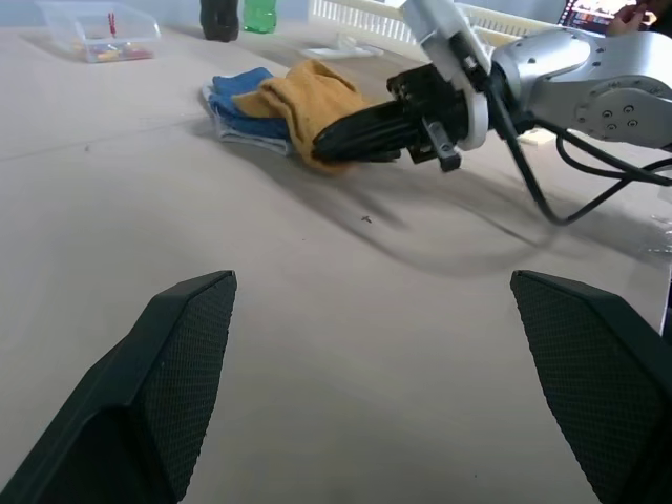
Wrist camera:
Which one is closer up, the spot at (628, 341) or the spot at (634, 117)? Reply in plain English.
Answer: The spot at (628, 341) is closer to the camera.
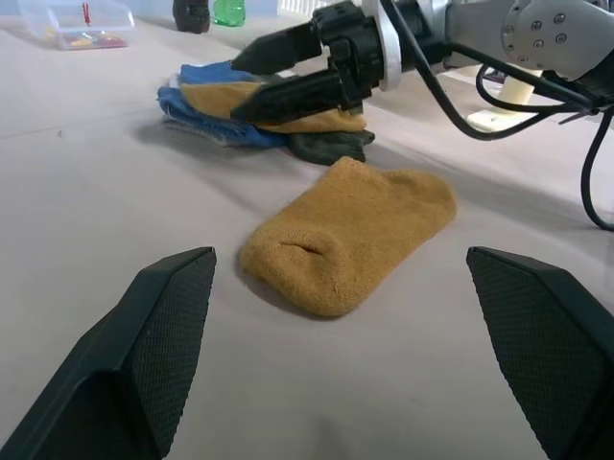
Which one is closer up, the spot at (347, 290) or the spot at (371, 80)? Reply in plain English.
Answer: The spot at (347, 290) is closer to the camera.
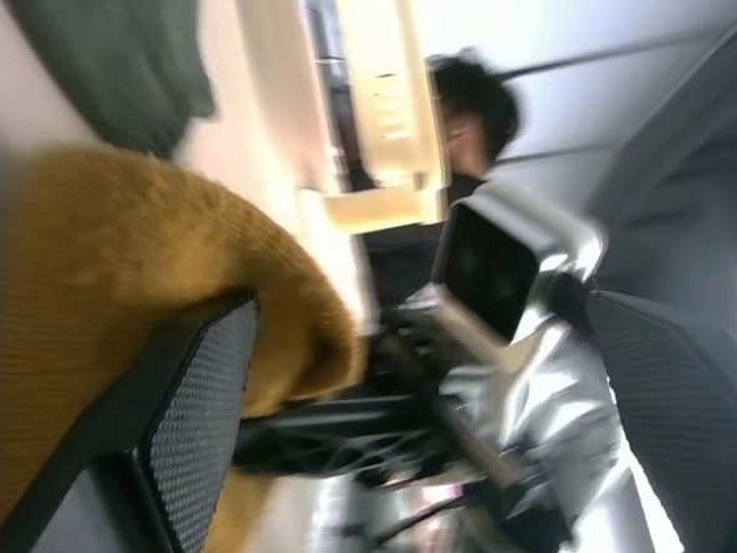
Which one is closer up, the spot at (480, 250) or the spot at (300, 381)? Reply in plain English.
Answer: The spot at (300, 381) is closer to the camera.
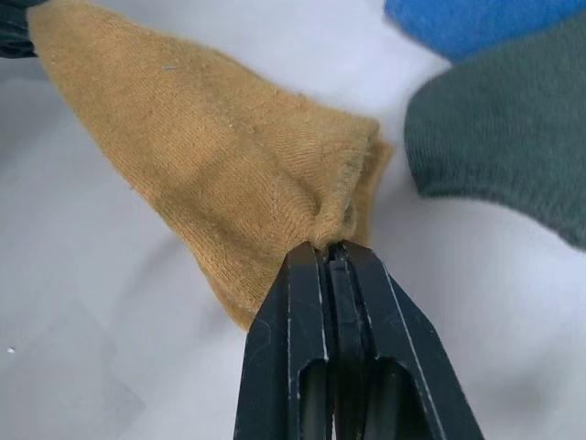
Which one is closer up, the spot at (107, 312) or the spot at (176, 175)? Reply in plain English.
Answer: The spot at (176, 175) is closer to the camera.
